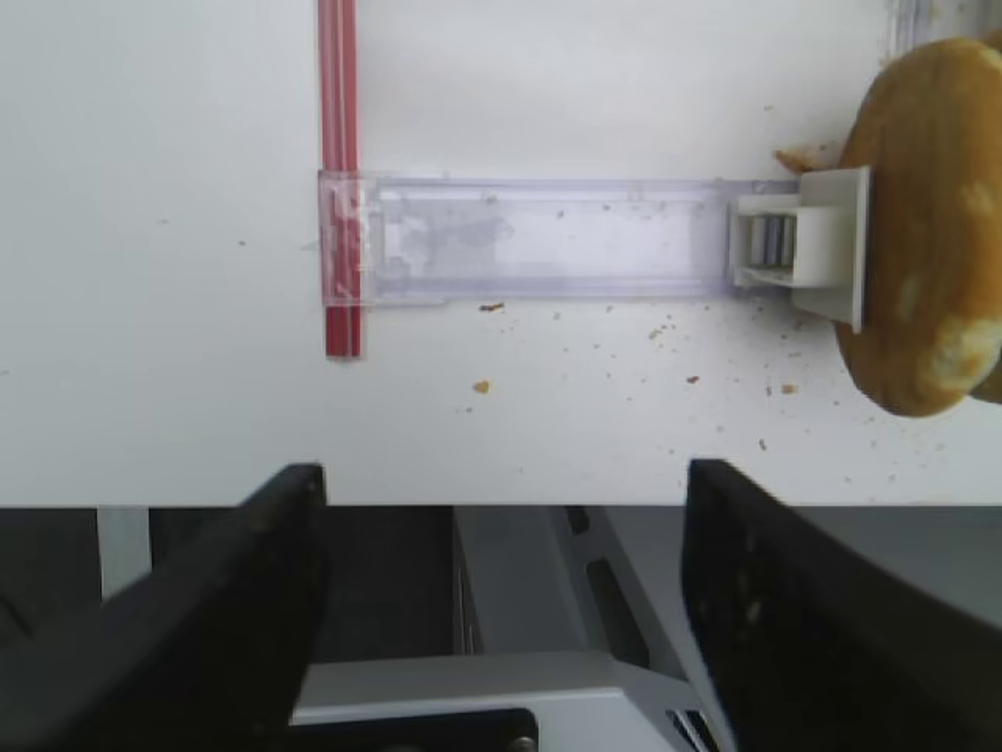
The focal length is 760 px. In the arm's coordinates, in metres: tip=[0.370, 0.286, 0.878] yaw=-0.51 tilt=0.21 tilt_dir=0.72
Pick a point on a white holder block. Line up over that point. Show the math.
White holder block: pixel (814, 242)
Going straight down, the gripper lands at: (475, 363)
Gap right in the image ≈ 0.081 m
Gap up in the image ≈ 0.039 m
Image right, in the arm's axes = (cos(yaw), sin(yaw)) = (cos(-0.51), sin(-0.51)) = (0.873, -0.488)
Image up, in the arm's axes = (-sin(yaw), cos(yaw)) = (0.488, 0.873)
Move = gap right × image right + gap up × image up = 0.081 × (0.873, -0.488) + 0.039 × (0.488, 0.873) = (0.090, -0.005) m
Target = tip + move = (0.370, 0.286) + (0.090, -0.005) = (0.460, 0.281) m
Distance to move = √(0.090² + (-0.005)²) = 0.090 m
Lined up already (within 0.02 m)? 0.090 ≥ 0.02, so no
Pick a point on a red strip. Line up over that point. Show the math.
Red strip: pixel (338, 173)
Going straight down, the gripper lands at: (475, 363)
Gap right in the image ≈ -0.039 m
Gap up in the image ≈ 0.058 m
Image right, in the arm's axes = (cos(yaw), sin(yaw)) = (cos(-0.51), sin(-0.51)) = (0.873, -0.488)
Image up, in the arm's axes = (-sin(yaw), cos(yaw)) = (0.488, 0.873)
Move = gap right × image right + gap up × image up = -0.039 × (0.873, -0.488) + 0.058 × (0.488, 0.873) = (-0.006, 0.070) m
Target = tip + move = (0.370, 0.286) + (-0.006, 0.070) = (0.364, 0.356) m
Distance to move = √((-0.006)² + 0.070²) = 0.070 m
Lined up already (within 0.02 m)? 0.070 ≥ 0.02, so no
